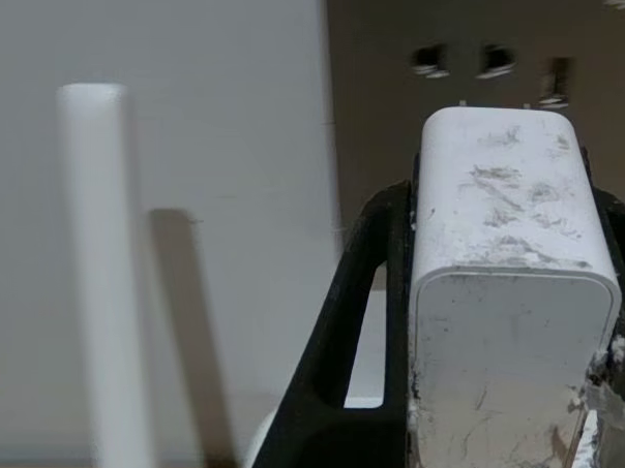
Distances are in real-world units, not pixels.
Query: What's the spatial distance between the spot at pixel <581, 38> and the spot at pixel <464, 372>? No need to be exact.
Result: 100 mm
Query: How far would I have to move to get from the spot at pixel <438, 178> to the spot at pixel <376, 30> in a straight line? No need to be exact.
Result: 71 mm
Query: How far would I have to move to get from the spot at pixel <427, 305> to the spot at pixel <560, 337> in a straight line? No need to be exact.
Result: 18 mm
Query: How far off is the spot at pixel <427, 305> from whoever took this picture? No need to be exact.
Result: 85 mm
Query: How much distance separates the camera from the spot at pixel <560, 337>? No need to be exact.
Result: 85 mm
